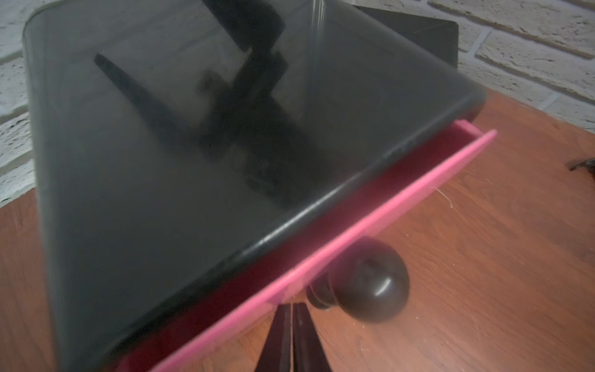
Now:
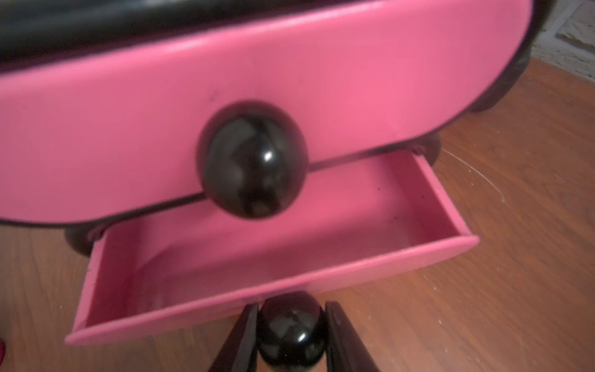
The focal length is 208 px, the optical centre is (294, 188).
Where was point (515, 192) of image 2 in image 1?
[459, 198]
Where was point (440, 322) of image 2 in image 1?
[417, 318]
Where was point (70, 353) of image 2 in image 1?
out of view
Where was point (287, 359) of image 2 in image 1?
moved
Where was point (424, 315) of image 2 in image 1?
[405, 315]
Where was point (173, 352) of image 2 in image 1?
out of view
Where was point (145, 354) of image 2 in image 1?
out of view
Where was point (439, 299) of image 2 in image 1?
[414, 299]
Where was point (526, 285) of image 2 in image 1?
[474, 274]
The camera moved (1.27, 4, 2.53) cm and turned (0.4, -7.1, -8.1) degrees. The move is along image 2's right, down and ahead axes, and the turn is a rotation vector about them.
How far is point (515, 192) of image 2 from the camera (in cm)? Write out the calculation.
Match in image 1: (459, 198)
Lens distortion: small
Without the rotation = (459, 198) rotated by (-0.4, 7.1, 8.1) degrees = (502, 229)
Disparity in y = 229 − 192 = 37 px
Pixels from centre = 229 − 188 = 41 px
Depth = (focal length × move down − pixels from centre × move ahead) ÷ disparity = (208 × 4 − 41 × 2.53) ÷ 37 = (832 − 103.73) ÷ 37 = 728.27 ÷ 37 = 19.7 cm
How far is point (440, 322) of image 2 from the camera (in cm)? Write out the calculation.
Match in image 1: (417, 318)
Lens distortion: small, but non-square pixels can throw off triangulation
Depth by eye ≈ 16.1 cm
